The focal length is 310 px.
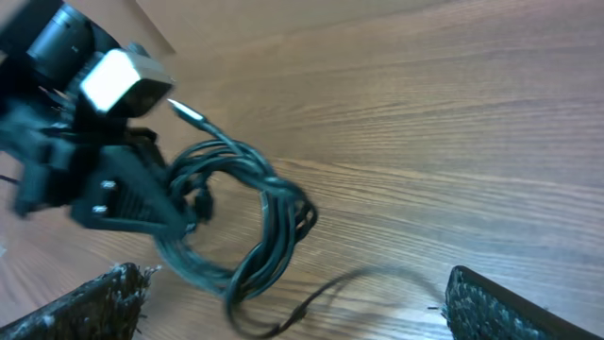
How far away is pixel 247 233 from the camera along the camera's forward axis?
1.457 feet

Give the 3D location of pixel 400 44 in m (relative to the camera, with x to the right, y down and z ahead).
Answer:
(0.180, -0.220, 0.544)

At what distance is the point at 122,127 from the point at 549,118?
448mm

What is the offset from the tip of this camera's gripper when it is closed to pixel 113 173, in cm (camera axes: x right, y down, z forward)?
(-12.8, -3.2, 11.6)

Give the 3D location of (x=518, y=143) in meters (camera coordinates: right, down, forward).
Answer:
(0.255, -0.030, 0.353)

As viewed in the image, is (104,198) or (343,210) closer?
(104,198)

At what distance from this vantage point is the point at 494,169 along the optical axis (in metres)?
0.348

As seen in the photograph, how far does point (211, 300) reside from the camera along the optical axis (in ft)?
1.328

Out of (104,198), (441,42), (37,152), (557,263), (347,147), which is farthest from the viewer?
(441,42)

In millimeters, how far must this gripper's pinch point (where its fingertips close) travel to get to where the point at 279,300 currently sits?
298

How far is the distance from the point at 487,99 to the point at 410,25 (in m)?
0.241

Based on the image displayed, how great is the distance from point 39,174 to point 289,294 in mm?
273

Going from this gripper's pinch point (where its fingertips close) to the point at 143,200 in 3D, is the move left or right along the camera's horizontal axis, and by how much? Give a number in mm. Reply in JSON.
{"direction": "left", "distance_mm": 110}

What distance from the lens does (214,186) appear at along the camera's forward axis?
53.4 cm

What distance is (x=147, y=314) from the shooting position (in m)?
0.437

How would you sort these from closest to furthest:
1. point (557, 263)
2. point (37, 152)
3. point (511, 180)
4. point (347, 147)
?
point (37, 152)
point (557, 263)
point (511, 180)
point (347, 147)

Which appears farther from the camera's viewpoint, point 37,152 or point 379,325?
point 379,325

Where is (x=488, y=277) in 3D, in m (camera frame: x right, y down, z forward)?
(0.181, 0.104, 0.292)

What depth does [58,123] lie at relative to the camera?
221mm

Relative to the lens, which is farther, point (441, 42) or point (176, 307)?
point (441, 42)

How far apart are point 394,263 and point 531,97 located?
0.271 meters

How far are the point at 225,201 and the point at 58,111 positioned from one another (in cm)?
29.1

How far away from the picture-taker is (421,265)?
0.322m

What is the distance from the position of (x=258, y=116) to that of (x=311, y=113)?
121mm

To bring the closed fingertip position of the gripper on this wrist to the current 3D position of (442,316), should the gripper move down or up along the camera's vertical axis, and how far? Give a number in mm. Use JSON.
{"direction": "down", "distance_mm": 106}

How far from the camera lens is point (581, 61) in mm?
378

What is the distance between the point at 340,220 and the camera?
0.393m
